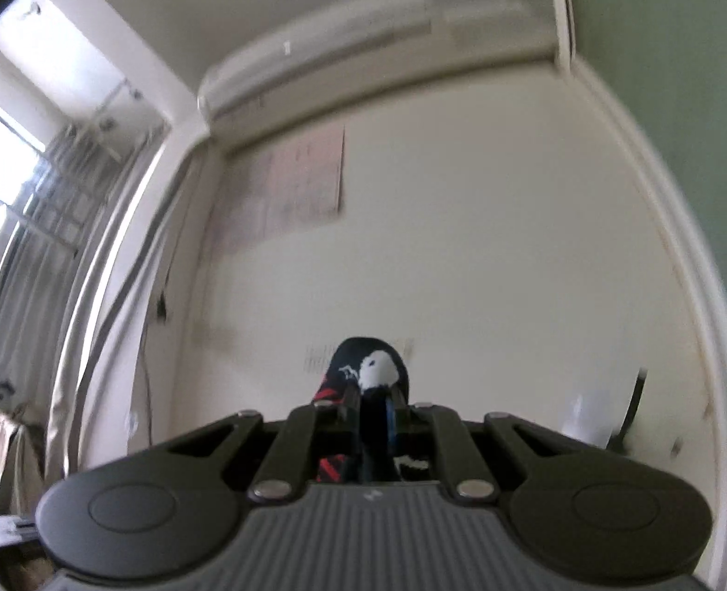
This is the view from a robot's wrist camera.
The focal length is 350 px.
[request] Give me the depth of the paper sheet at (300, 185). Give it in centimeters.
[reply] ~91.1 cm
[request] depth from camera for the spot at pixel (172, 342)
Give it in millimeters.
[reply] ~905 mm
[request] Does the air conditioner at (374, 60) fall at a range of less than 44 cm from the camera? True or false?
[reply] false
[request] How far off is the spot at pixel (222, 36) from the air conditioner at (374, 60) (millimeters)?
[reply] ~674 mm
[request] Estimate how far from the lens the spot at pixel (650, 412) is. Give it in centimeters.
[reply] ~38.7 cm
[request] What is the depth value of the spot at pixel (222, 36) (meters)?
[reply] ~0.987 m
